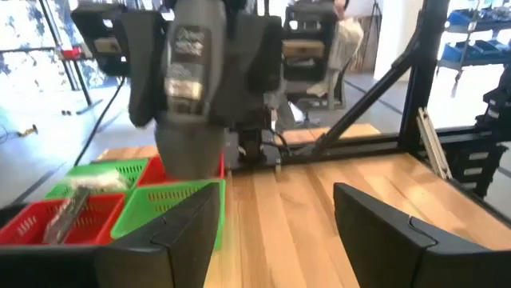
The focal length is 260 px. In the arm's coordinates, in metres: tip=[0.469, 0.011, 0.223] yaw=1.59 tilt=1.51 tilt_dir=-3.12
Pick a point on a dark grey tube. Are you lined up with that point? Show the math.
Dark grey tube: at (192, 89)
Going straight down, the gripper lands: below the picture
Error right in the picture ≈ -0.044 m
Error up in the picture ≈ 0.056 m
Picture right, in the arm's axes = (cos(yaw), sin(yaw)) = (cos(1.59), sin(1.59)) = (-0.019, 1.000)
Picture up, in the arm's axes = (-sin(yaw), cos(yaw)) = (-1.000, -0.019)
Move = error right × picture right + error up × picture up = -0.044 × (-0.019, 1.000) + 0.056 × (-1.000, -0.019) = (-0.055, -0.045) m
New position = tip + move = (0.469, 0.011) + (-0.055, -0.045) = (0.414, -0.034) m
Length of the move = √((-0.055)² + (-0.045)²) = 0.071 m
Lined up (within 0.02 m)? 0.071 ≥ 0.02, so no
